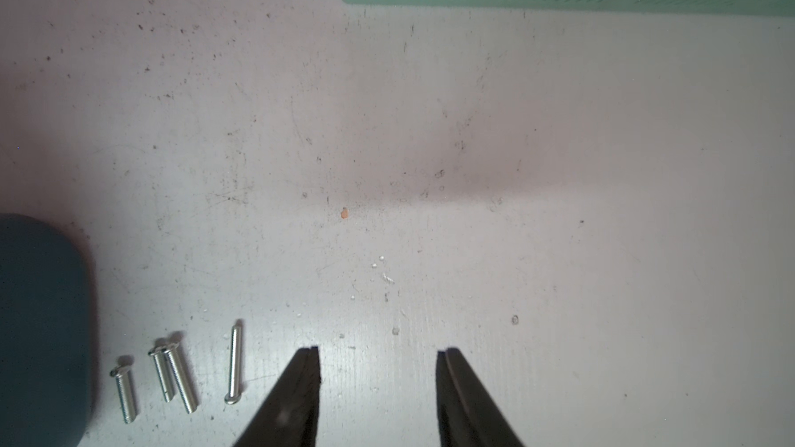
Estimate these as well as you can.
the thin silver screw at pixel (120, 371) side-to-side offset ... left 0.16m
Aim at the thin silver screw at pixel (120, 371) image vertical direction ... down
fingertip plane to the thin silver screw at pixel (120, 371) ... 0.05m
